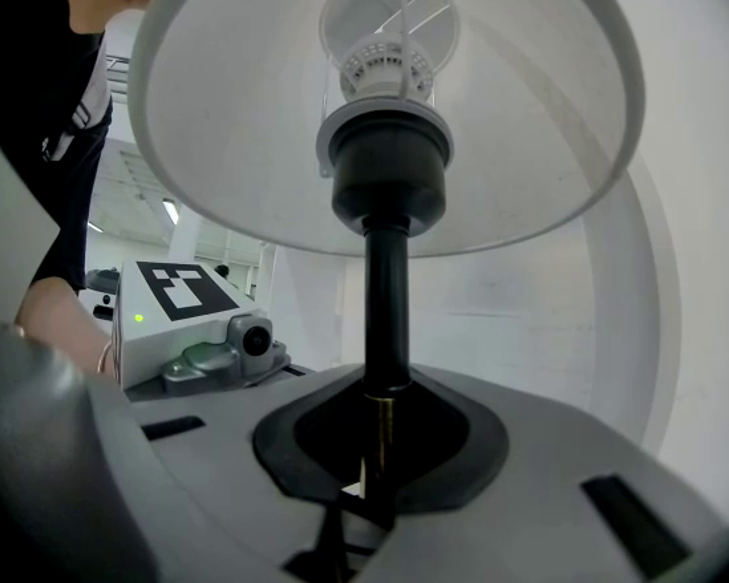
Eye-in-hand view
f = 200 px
Question: Point to a black stem, then give the depth in cm. If something is missing from the image, reply null.
Answer: (387, 290), 8.3 cm

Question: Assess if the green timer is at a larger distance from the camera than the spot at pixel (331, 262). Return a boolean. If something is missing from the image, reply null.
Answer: null

